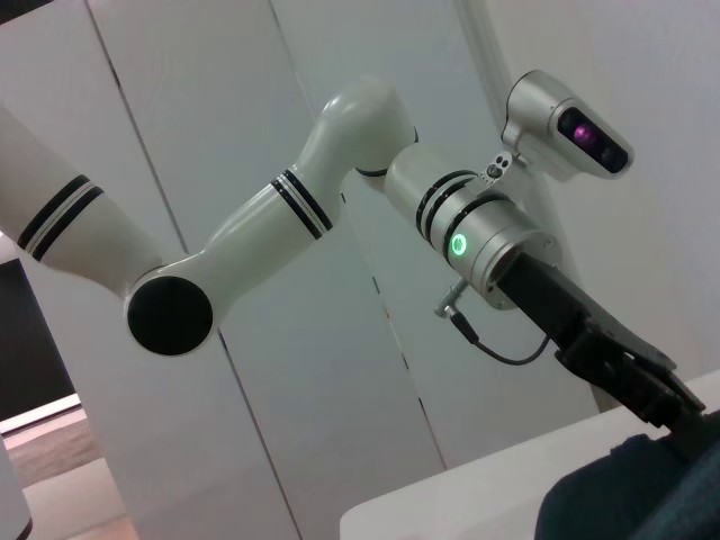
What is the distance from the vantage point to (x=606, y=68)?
915 millimetres

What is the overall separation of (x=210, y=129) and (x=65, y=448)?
8.798 ft

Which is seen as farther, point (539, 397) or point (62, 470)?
point (62, 470)

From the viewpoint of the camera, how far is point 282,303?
1459 millimetres

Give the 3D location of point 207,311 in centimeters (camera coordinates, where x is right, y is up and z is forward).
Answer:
(-14.7, -3.5, 62.5)

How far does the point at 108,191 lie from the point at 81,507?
7.079ft

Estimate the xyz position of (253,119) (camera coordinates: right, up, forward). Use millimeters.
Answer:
(-237, 319, 1424)

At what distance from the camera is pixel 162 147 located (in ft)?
4.730

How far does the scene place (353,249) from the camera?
143.1 cm

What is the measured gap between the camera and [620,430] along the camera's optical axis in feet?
2.703

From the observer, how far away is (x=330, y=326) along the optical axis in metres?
1.460

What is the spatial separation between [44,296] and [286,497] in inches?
26.34

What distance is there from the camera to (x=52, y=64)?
141.9cm

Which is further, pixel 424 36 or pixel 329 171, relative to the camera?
pixel 424 36

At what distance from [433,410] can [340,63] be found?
74.9 centimetres

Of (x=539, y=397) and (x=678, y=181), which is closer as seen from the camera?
(x=678, y=181)

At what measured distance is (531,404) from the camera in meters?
1.428

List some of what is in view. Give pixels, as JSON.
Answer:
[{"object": "bag", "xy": [630, 500]}]
